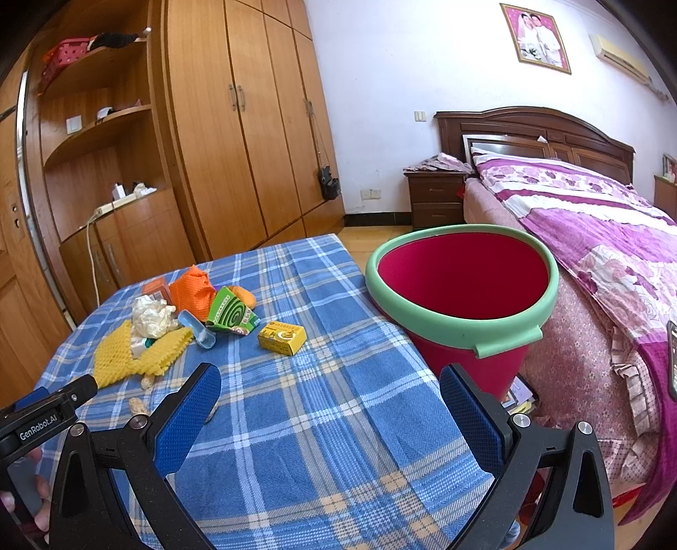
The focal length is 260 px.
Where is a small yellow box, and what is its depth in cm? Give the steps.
Location: (282, 337)
Endpoints: (259, 333), (304, 343)
Span in pixels = √((304 − 259)² + (343 − 333)²) = 46 px
Actual span ≈ 4.6 cm
Depth = focal length × actual span / span in pixels = 260 × 4.6 / 46 = 26.0 cm
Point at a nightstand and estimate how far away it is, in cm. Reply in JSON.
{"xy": [436, 197], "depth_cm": 168.9}
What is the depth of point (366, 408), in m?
0.18
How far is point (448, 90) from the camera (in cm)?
148.2
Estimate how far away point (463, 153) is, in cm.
167.3
